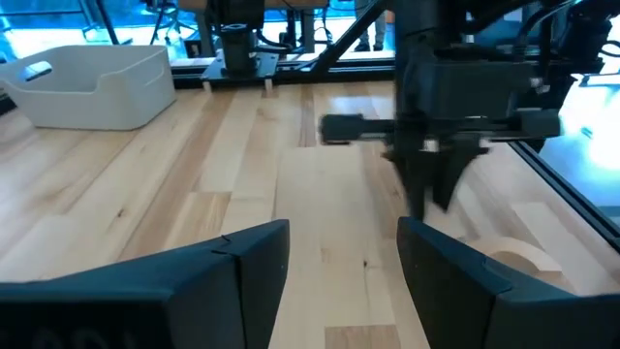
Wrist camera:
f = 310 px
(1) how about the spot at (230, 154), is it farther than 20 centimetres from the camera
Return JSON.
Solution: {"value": true}
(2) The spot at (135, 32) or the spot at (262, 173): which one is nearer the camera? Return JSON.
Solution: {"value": "spot at (262, 173)"}
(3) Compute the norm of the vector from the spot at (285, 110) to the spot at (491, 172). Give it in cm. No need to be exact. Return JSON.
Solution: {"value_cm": 28}
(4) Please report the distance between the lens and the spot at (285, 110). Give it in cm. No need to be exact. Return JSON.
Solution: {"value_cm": 47}
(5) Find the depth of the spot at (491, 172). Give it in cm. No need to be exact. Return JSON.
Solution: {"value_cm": 33}
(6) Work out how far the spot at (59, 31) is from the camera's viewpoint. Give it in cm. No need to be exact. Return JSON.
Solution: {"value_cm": 365}
